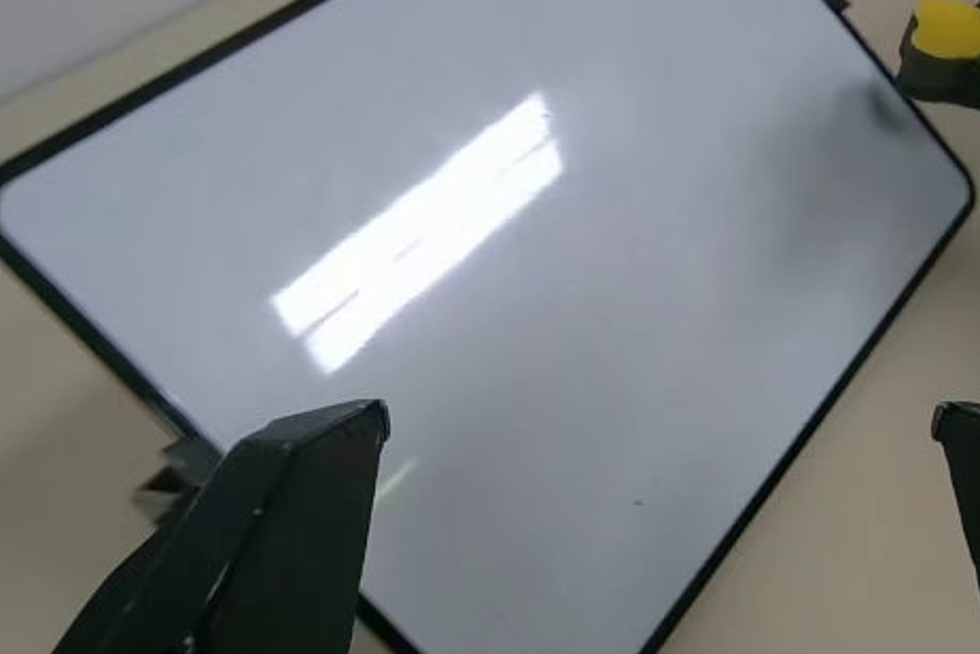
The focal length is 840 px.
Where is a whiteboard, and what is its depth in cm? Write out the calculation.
Location: (565, 185)
Endpoints: (301, 2), (775, 473)
Span in the image = √((775 - 301)² + (473 - 2)²) = 668 px
Real span ≈ 19.5 cm
Depth = focal length × real span / span in the image = 840 × 19.5 / 668 = 24.5 cm
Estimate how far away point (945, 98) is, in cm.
29.0
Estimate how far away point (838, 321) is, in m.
0.285
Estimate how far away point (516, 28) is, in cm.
25.8
